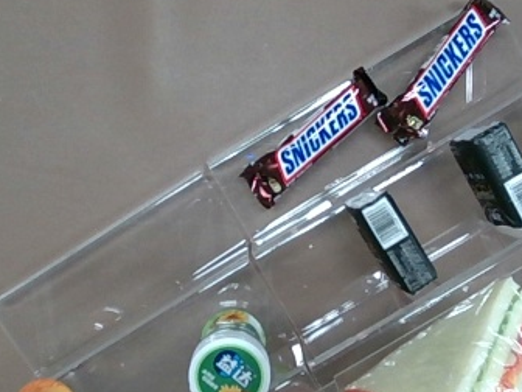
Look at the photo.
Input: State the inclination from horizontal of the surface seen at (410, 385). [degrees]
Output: 85
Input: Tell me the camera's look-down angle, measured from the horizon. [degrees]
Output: 88
